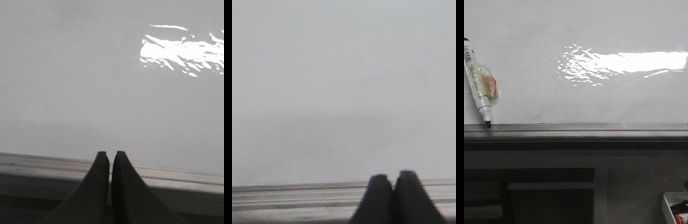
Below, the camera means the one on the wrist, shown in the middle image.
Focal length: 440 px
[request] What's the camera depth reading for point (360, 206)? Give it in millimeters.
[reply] 97 mm
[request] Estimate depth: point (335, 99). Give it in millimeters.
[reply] 229 mm
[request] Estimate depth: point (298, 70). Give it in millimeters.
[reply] 234 mm
